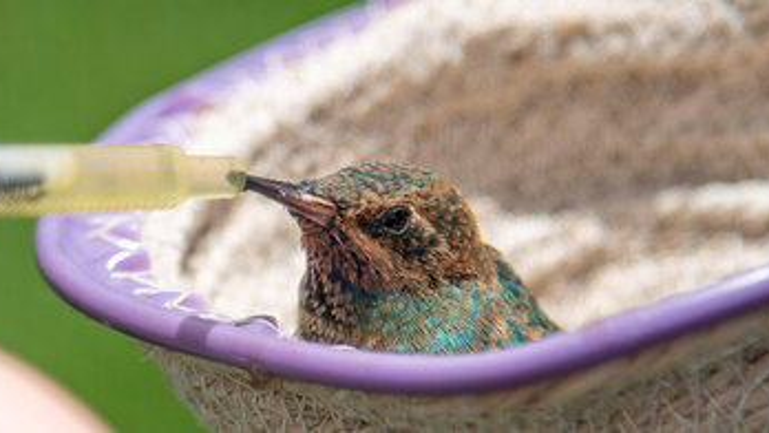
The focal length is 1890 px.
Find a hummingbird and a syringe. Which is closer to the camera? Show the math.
Hummingbird: pixel (401, 266), depth ≈ 23.8 cm
Syringe: pixel (7, 180), depth ≈ 18.8 cm
Comparison: 18.8 < 23.8
Closer to the camera: syringe
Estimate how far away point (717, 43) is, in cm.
29.7
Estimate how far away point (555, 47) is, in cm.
29.4
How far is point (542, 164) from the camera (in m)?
0.302
